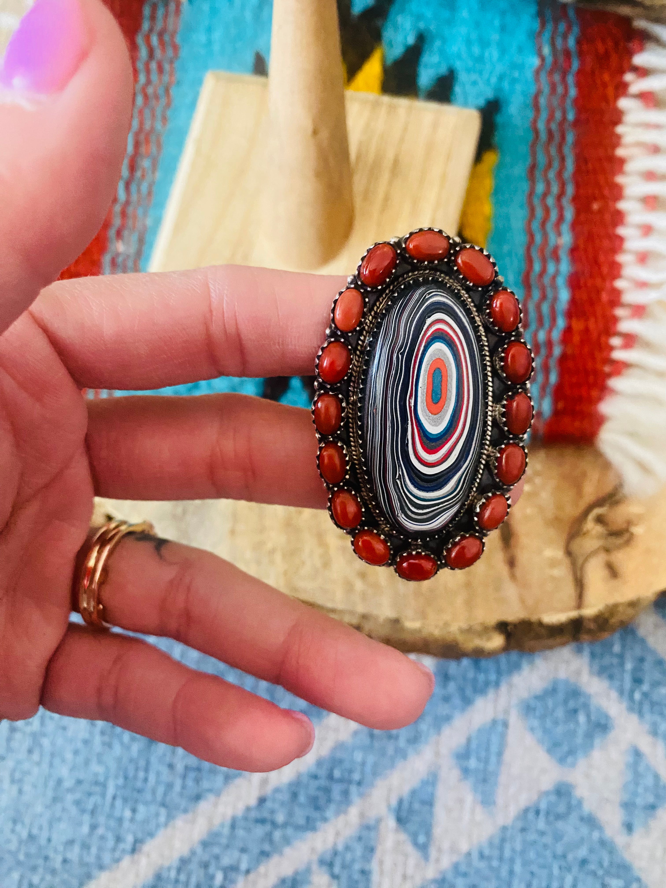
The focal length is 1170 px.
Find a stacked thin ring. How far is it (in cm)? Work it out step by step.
Location: (99, 569)
Edges: (82, 616), (120, 520)
Apparent size = sqrt((120 - 82)^2 + (616 - 520)^2) = 103 px
True size: about 1.9 cm
Distance from the camera = focal length * true size / apparent size = 1170 * 1.9 / 103 = 21.6 cm
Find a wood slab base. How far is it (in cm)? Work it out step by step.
Location: (382, 172)
Edges: (171, 193), (475, 151)
Apparent size = sqrt((475 - 171)^2 + (193 - 151)^2) = 307 px
True size: about 6.9 cm
Distance from the camera = focal length * true size / apparent size = 1170 * 6.9 / 307 = 26.3 cm
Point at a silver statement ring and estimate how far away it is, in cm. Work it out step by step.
Location: (422, 404)
Edges: (414, 577), (430, 228)
Apparent size = sqrt((430 - 414)^2 + (577 - 228)^2) = 349 px
True size: about 6.1 cm
Distance from the camera = focal length * true size / apparent size = 1170 * 6.1 / 349 = 20.4 cm
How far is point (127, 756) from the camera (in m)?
0.259
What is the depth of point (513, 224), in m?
0.276
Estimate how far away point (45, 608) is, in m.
0.211
